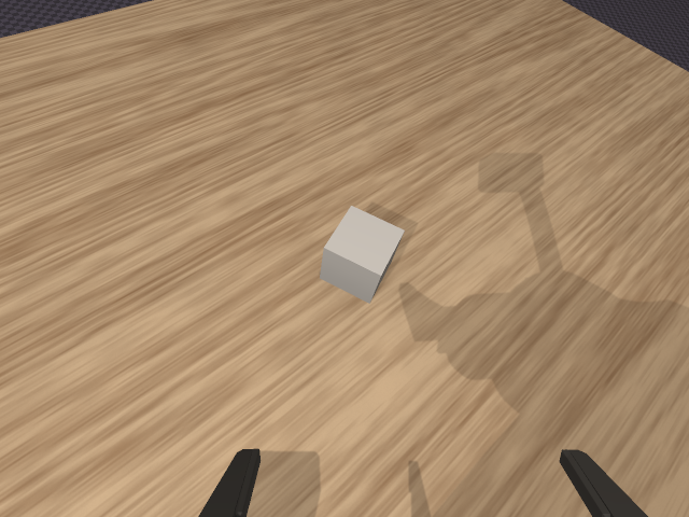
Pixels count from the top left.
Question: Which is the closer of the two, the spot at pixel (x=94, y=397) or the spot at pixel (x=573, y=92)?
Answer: the spot at pixel (x=94, y=397)

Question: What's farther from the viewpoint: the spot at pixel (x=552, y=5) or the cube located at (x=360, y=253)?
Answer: the spot at pixel (x=552, y=5)

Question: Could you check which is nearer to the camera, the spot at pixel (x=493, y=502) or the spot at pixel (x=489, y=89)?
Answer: the spot at pixel (x=493, y=502)

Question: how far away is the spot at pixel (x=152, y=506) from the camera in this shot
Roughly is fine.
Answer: about 9 inches

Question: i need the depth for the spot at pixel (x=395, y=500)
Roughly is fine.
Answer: about 10 inches

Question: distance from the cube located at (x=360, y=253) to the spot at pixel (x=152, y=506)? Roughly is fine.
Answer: about 8 inches

